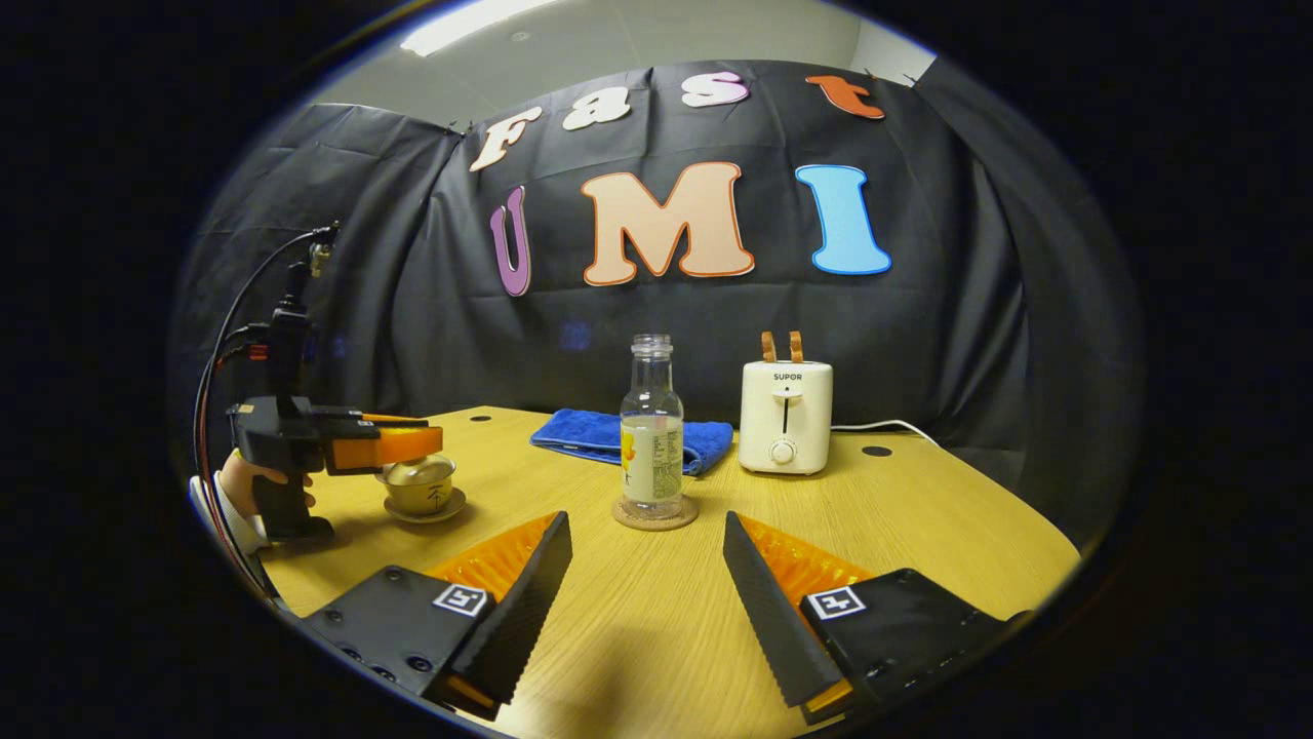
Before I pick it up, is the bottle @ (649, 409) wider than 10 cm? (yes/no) no
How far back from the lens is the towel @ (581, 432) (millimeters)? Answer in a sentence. Looking through the camera, the towel @ (581, 432) is about 533 mm away.
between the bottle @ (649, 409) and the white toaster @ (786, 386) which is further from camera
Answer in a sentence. Given the bottle @ (649, 409) and the white toaster @ (786, 386), the farther one from the lens is the white toaster.
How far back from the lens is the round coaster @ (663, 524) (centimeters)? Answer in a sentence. The range from the camera to the round coaster @ (663, 524) is 28.6 cm.
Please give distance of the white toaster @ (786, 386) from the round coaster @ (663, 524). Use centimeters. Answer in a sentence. Between the white toaster @ (786, 386) and the round coaster @ (663, 524), the distance is 23.1 cm.
